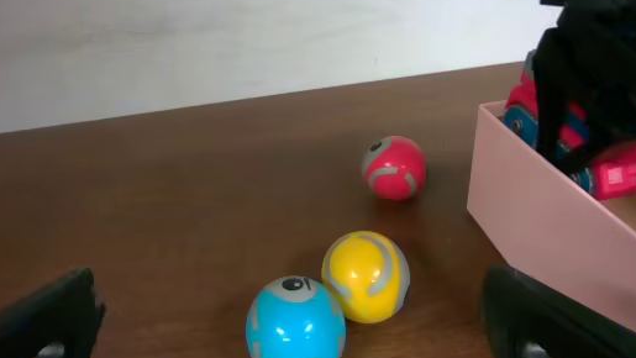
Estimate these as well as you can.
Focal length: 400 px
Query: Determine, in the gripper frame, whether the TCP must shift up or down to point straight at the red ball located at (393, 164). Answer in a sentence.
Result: To aim directly at the red ball located at (393, 164), the end effector must shift, in its own frame, down.
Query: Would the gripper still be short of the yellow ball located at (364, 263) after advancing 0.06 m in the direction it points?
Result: Yes
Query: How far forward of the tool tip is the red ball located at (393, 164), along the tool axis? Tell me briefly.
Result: Close to 0.235 m.
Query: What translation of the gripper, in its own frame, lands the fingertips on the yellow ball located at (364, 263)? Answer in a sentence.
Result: It's 0.044 m right, 0.104 m down and 0.121 m forward in the gripper's frame.
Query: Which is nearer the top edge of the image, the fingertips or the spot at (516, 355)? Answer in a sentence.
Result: The fingertips are closer to the top edge than the spot at (516, 355).
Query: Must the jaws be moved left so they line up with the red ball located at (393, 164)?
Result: No
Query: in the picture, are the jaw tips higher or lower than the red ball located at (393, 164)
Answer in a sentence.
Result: In the picture, the jaw tips appear lower than the red ball located at (393, 164).
